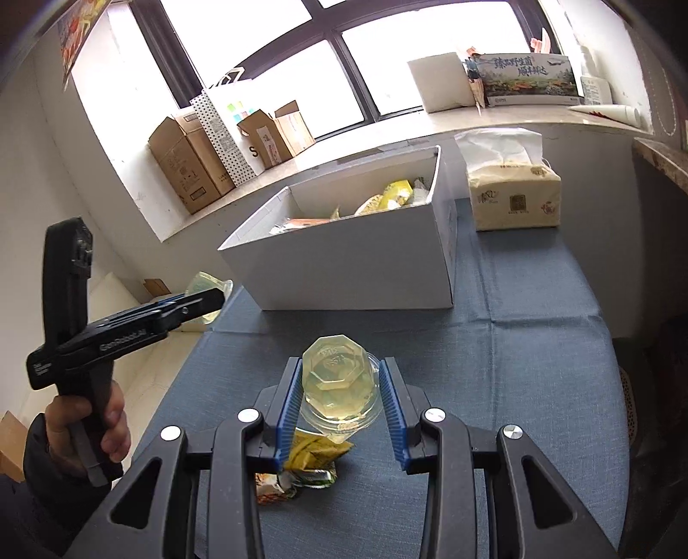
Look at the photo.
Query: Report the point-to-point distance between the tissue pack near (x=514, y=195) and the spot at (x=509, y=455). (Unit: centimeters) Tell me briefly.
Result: 33.5cm or so.
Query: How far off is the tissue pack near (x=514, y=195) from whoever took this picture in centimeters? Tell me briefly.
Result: 27.1cm, roughly.
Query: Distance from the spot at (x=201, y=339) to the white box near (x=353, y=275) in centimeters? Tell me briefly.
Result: Approximately 31.6cm.
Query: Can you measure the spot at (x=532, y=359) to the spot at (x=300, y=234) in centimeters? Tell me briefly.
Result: approx 25.1cm
